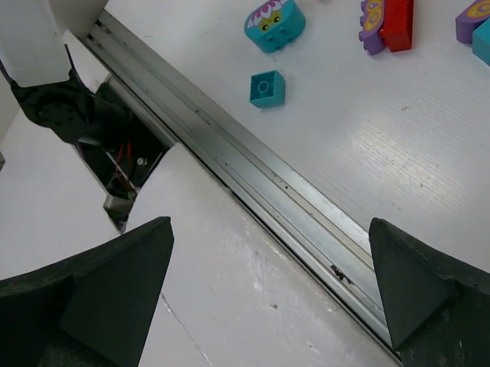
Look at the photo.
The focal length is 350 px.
If the robot clears objects from right to left in the image, which does it pick first, the lego @ [276, 24] or the purple brick @ [372, 19]?
A: the purple brick
B: the lego
=> A
Suppose the robot spins its wrist half a turn around the camera's viewing axis. Would the lego @ [276, 24] then appear left or right of the purple brick @ [372, 19]?
A: right
B: left
=> A
